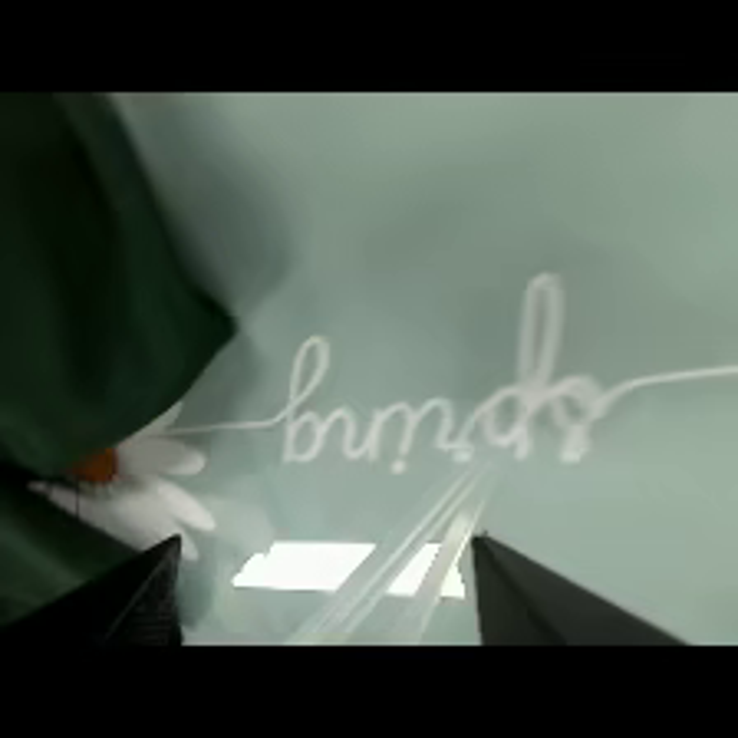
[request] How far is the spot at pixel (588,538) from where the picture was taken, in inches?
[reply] 8.0
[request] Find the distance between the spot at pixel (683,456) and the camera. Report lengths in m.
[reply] 0.181
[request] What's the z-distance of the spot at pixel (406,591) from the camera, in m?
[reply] 0.247
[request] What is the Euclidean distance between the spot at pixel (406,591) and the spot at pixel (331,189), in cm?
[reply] 12.9
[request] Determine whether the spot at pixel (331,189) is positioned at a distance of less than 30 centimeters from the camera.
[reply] yes
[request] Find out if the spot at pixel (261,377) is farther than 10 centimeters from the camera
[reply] yes
